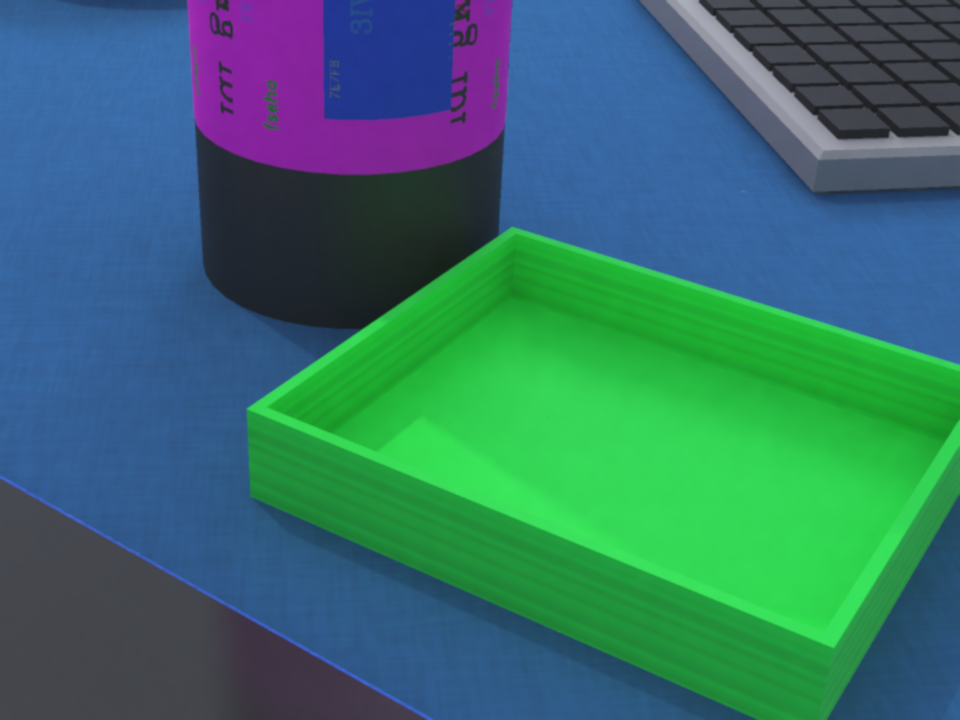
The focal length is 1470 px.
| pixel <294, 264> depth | 344 mm |
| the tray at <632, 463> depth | 303 mm |
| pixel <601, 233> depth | 402 mm |
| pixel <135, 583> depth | 256 mm |
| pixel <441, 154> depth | 336 mm |
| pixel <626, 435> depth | 312 mm |
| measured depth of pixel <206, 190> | 355 mm |
